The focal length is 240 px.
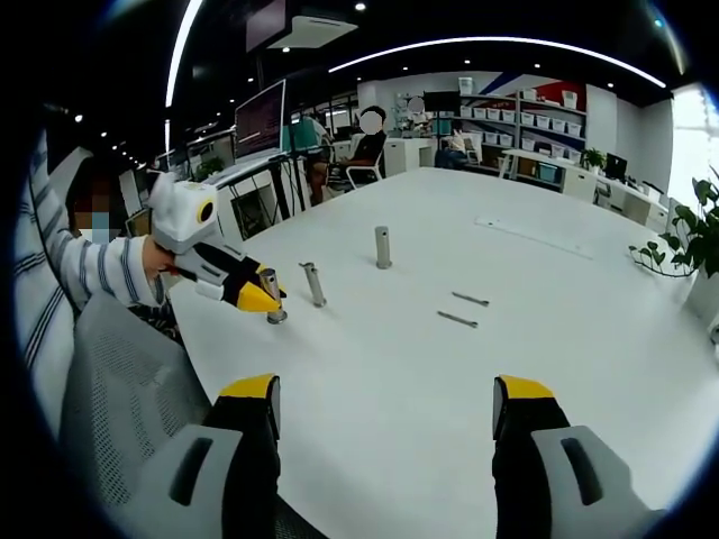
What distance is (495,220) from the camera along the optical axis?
1.662ft

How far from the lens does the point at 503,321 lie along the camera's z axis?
0.26m

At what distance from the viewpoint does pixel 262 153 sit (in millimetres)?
629

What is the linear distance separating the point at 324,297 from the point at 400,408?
0.626 feet

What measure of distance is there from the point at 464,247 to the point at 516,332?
0.21 meters

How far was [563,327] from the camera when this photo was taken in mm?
231

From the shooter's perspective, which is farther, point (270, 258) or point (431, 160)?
point (431, 160)

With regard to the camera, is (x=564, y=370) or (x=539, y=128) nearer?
(x=564, y=370)

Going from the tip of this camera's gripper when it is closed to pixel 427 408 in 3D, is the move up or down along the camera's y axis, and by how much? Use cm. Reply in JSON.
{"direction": "down", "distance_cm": 5.8}

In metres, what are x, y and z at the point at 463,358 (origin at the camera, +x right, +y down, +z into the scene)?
(0.092, 0.088, 0.225)

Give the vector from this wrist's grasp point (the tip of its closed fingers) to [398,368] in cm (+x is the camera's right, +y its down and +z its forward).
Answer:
(2.0, 3.3, 10.0)

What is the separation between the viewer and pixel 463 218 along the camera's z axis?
52.5cm

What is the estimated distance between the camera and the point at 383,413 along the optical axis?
0.610 feet

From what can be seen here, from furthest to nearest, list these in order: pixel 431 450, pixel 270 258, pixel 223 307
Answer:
pixel 270 258, pixel 223 307, pixel 431 450

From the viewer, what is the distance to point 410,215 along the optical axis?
1.830ft

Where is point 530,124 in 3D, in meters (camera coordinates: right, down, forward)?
(3.066, -2.956, 3.233)

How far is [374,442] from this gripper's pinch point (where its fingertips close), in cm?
8.8

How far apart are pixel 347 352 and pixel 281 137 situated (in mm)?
620

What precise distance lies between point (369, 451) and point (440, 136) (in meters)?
4.13

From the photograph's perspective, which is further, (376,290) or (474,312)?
(376,290)

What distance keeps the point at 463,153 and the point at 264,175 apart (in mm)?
3272

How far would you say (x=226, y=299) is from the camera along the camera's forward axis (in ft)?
0.71

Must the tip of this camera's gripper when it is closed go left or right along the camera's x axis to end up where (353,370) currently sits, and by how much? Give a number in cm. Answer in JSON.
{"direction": "left", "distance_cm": 2.6}

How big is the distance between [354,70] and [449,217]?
20.335ft

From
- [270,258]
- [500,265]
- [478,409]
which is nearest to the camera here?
[478,409]

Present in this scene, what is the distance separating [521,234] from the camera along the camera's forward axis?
0.44m

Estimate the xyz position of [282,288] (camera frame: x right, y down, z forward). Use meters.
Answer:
(-0.144, 0.021, 0.354)
